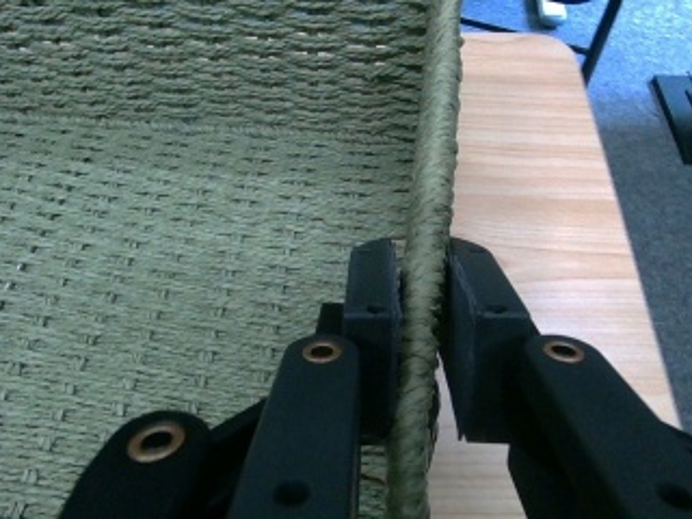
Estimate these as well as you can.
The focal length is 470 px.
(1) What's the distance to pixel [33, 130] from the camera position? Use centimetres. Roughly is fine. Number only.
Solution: 26
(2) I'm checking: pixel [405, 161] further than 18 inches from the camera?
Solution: no
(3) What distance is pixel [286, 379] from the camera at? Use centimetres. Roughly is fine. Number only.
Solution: 6
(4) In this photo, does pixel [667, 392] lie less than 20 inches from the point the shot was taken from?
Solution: yes
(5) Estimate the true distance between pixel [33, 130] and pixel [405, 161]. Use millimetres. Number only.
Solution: 202
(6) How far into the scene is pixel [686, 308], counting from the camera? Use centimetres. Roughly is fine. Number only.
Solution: 84
